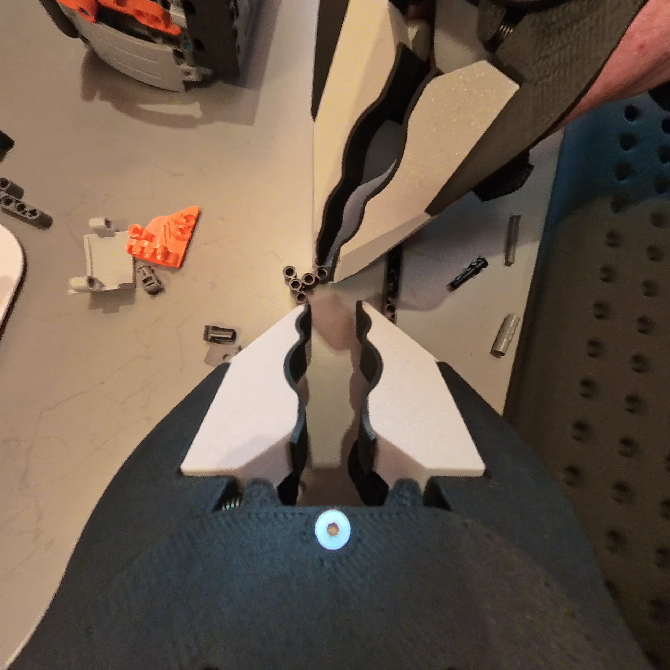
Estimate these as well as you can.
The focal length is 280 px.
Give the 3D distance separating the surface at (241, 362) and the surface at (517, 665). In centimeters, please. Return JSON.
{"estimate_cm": 8.6}
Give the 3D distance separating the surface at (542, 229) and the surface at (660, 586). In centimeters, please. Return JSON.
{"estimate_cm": 18.8}
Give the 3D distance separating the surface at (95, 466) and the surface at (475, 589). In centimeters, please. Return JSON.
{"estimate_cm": 17.4}
